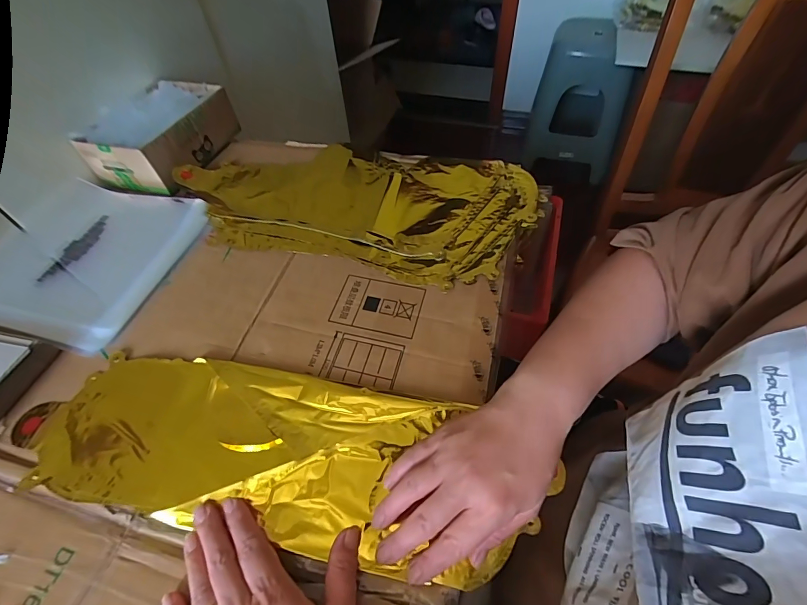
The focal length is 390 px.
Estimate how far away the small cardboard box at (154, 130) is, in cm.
57.3
